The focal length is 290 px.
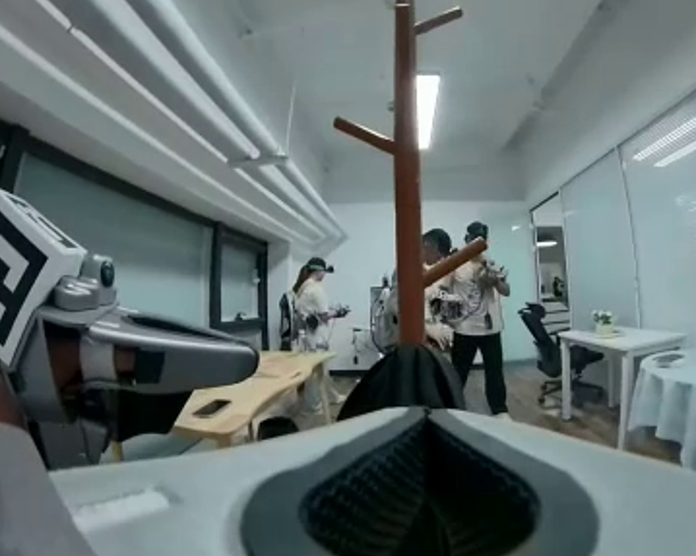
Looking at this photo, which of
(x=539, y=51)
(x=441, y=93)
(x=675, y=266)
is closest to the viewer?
(x=675, y=266)

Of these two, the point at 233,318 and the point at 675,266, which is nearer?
the point at 675,266

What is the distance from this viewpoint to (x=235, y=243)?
2.928 metres

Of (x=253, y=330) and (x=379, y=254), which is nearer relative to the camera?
(x=253, y=330)

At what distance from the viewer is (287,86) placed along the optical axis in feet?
8.991

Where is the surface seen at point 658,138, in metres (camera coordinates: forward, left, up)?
(1.269, -2.246, 1.075)

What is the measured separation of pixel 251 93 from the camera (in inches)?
89.57

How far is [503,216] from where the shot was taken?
3955 mm

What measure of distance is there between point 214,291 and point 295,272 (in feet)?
4.260

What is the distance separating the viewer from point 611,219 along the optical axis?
1961mm

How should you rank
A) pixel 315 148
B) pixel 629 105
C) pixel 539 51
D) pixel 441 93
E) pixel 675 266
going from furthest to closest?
pixel 315 148 → pixel 441 93 → pixel 539 51 → pixel 629 105 → pixel 675 266

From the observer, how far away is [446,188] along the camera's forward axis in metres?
4.152

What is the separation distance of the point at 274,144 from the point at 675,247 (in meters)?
2.868

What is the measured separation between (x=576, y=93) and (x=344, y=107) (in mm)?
2650

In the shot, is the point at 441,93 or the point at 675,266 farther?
the point at 441,93

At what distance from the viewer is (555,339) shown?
258.1 cm

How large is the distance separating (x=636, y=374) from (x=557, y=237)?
2445 millimetres

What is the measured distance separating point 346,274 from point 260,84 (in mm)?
2701

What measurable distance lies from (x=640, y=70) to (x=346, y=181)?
391.0 cm

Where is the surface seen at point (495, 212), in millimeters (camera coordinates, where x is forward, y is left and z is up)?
(3982, -2205, 1017)

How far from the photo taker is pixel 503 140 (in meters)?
3.673

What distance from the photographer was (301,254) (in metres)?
3.880

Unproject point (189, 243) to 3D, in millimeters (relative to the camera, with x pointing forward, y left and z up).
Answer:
(2351, 1301, 271)
